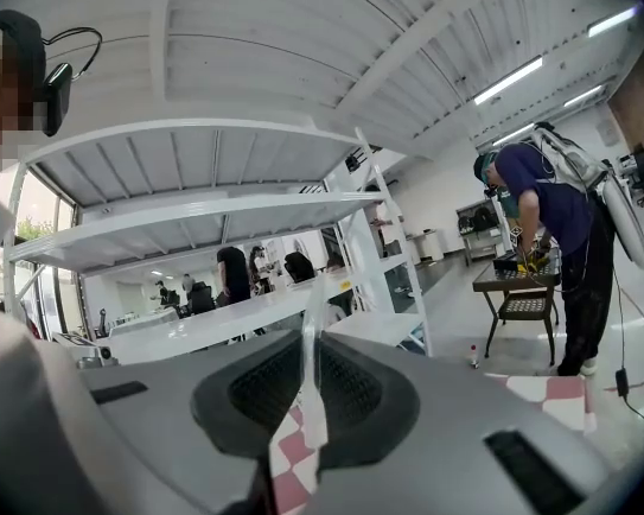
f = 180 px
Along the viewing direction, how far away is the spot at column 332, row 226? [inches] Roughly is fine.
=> 64 inches
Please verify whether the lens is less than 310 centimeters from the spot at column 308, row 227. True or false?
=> true
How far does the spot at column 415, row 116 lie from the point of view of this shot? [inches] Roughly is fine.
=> 92 inches
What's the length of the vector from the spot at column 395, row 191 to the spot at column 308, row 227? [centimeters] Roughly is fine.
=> 424 centimeters
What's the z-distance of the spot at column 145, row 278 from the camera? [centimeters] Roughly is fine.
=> 443 centimeters
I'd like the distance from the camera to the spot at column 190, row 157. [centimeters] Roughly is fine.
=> 74 centimeters
